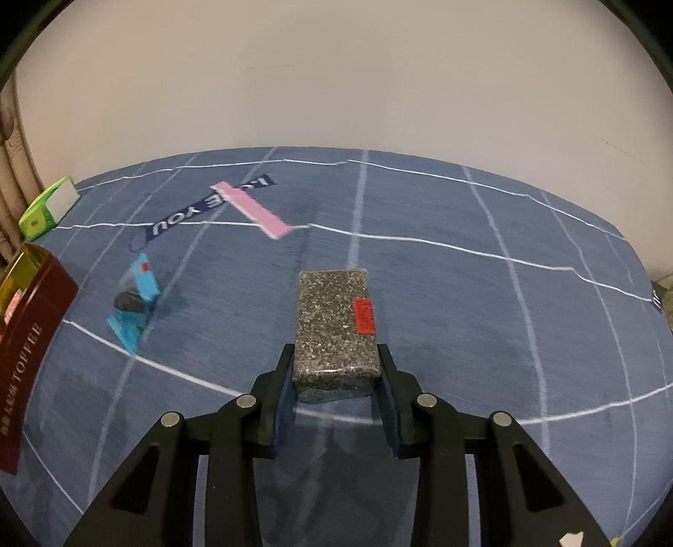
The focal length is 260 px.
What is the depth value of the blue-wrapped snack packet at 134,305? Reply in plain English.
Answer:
In this image, the depth of the blue-wrapped snack packet at 134,305 is roughly 12.5 centimeters.
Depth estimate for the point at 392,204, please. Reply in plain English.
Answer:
The point at 392,204 lies at roughly 21.4 centimeters from the camera.
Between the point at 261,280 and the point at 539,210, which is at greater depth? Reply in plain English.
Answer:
Measured from the camera, the farther of the point at 261,280 and the point at 539,210 is the point at 539,210.
